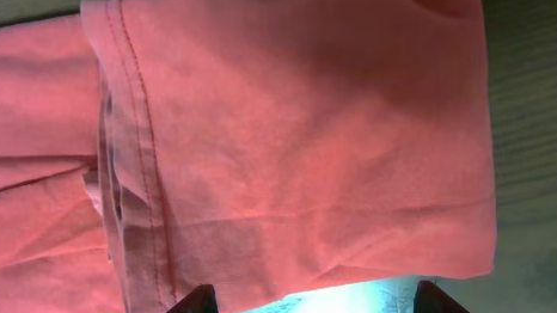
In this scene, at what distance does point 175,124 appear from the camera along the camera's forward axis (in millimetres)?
177

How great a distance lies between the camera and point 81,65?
205 millimetres

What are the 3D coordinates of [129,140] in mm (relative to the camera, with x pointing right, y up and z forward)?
(-67, 7, 182)

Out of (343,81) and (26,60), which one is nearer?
(343,81)

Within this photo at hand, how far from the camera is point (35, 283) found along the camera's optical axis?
22.4 centimetres

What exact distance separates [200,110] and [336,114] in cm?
6.0

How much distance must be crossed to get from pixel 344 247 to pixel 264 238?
0.119 feet

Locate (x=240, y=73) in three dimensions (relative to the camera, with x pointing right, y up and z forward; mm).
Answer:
(-15, 34, 165)

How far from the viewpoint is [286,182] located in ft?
0.55

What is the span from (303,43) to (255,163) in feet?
0.18

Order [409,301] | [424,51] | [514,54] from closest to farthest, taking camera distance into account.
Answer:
[424,51] → [514,54] → [409,301]

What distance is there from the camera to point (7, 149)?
21.8 centimetres

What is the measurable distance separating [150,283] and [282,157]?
3.27 inches

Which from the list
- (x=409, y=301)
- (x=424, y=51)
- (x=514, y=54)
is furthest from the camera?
(x=409, y=301)

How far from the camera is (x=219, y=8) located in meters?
0.17

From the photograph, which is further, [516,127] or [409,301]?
[409,301]

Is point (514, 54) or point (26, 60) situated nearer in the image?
point (514, 54)

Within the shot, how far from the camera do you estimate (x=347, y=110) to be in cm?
15.6

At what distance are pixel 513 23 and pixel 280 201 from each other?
0.14 meters

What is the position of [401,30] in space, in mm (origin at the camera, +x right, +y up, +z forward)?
(49, 50, 153)

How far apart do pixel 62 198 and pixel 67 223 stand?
0.01 metres

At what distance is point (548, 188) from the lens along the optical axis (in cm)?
18.6

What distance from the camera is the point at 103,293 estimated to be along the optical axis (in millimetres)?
220
